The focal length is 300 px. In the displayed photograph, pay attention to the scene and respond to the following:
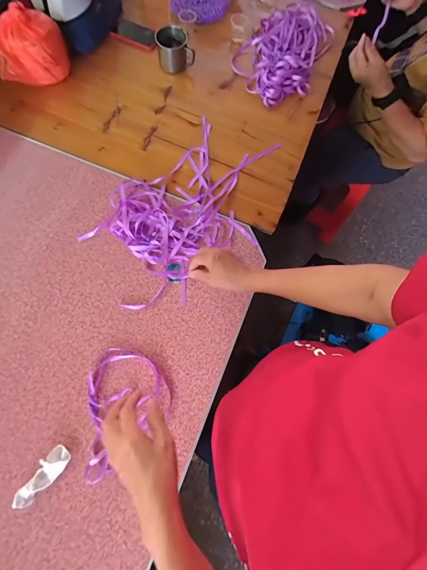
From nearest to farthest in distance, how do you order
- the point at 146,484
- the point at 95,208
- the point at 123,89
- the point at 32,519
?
the point at 146,484
the point at 32,519
the point at 95,208
the point at 123,89

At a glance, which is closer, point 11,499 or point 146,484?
point 146,484

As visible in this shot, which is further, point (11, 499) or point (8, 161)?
point (8, 161)

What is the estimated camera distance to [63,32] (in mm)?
739

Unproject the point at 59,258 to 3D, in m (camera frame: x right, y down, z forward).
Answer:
(-0.340, -0.061, 0.653)

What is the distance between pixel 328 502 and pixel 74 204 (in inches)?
28.08

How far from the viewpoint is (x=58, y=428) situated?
57.6cm

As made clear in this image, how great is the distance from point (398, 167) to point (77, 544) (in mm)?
1253

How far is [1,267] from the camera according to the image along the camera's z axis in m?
0.638

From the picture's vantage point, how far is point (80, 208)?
0.689m

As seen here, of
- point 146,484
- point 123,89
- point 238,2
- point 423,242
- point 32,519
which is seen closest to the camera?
point 146,484

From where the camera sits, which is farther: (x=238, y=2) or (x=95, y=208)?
(x=238, y=2)

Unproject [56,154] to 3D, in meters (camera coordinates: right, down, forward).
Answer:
(-0.389, -0.326, 0.719)

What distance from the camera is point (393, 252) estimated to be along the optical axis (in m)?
1.464

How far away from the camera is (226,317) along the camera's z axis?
2.132 ft

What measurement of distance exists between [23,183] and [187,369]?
0.578m

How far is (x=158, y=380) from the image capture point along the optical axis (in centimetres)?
60.8

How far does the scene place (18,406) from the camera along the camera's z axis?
22.79 inches

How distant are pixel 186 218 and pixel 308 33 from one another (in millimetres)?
697

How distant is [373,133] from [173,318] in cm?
83.4

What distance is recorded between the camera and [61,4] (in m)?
0.684

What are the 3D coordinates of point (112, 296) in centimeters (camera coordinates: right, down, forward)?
(-21.8, 2.3, 64.3)

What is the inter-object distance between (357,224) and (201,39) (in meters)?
1.087
